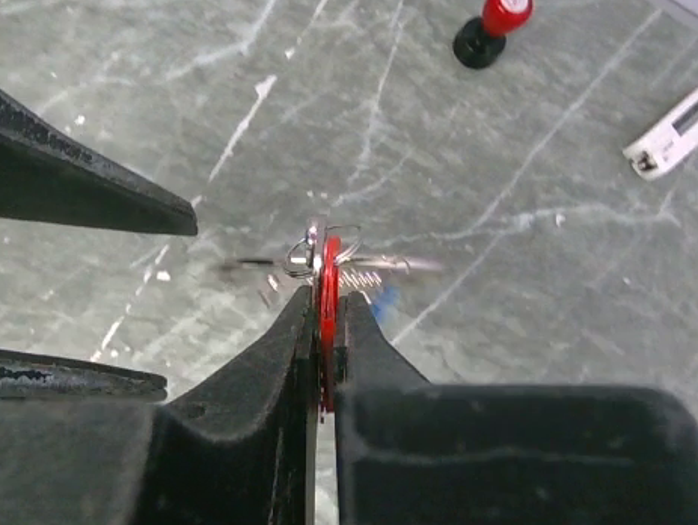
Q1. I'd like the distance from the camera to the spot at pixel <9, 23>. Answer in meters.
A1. 0.424 meters

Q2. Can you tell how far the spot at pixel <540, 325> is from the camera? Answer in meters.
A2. 0.469 meters

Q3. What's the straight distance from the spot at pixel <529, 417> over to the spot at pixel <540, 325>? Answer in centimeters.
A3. 45.9 centimeters

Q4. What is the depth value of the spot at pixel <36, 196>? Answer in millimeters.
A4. 154 millimeters

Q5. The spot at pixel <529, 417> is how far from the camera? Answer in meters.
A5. 0.034 meters

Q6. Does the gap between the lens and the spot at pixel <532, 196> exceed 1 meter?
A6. nope

